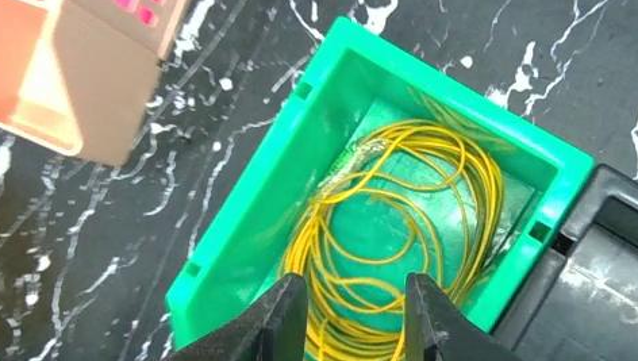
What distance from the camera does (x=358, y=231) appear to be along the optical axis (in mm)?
311

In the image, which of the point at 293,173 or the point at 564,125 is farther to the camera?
the point at 564,125

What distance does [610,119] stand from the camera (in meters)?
0.288

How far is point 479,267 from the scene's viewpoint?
266 mm

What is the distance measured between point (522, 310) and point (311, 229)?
4.95 inches

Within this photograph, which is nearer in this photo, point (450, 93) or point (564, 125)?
point (450, 93)

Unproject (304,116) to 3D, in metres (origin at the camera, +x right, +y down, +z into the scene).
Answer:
(-0.005, -0.026, 0.249)

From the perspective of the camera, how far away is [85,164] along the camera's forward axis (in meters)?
0.365

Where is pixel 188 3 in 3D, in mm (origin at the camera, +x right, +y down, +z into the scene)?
(-75, -103, 358)

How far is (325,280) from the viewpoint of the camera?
1.025ft

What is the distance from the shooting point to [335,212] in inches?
12.41

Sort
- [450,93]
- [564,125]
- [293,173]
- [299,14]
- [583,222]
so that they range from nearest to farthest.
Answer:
[583,222]
[450,93]
[293,173]
[564,125]
[299,14]

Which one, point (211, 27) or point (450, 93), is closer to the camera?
point (450, 93)

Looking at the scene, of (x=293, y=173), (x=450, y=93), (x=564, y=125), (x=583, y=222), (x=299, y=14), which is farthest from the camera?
(x=299, y=14)

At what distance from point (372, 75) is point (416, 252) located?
0.316 ft

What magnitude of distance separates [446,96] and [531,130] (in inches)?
1.42

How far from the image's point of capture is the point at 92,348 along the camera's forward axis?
35.0cm

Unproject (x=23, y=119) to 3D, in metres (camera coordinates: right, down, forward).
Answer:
(-0.174, -0.035, 0.370)

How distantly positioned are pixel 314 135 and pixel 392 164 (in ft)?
0.196

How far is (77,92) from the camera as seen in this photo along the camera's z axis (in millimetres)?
302

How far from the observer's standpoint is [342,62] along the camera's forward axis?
249mm

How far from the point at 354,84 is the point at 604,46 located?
0.135 meters

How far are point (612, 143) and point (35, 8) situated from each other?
11.10 inches
